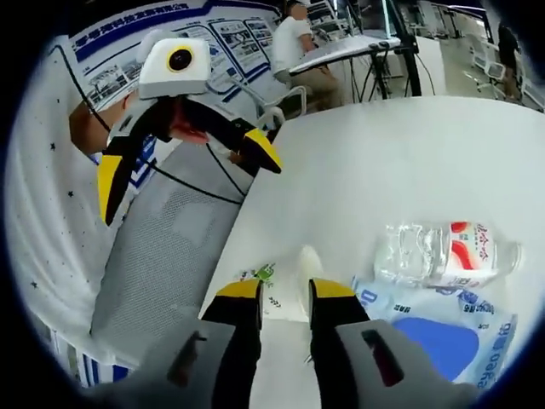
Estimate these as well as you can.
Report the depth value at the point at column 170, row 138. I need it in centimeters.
20.1 cm

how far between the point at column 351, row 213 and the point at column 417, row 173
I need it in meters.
0.113 m

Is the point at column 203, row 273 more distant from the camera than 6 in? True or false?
true

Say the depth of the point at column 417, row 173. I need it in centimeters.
19.1 cm

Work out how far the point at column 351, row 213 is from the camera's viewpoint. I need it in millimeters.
211 mm

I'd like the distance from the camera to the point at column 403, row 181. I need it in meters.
0.197 m

